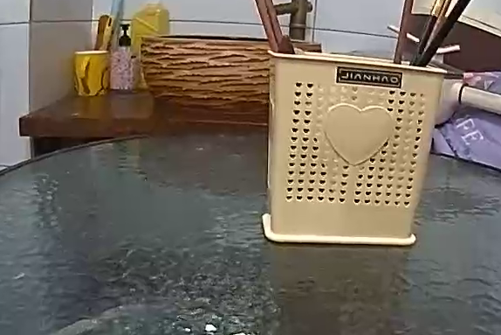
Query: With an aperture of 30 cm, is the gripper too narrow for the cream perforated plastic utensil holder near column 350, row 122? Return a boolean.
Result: False
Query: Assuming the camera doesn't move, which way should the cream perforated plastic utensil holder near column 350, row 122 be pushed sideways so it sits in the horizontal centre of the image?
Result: Left.
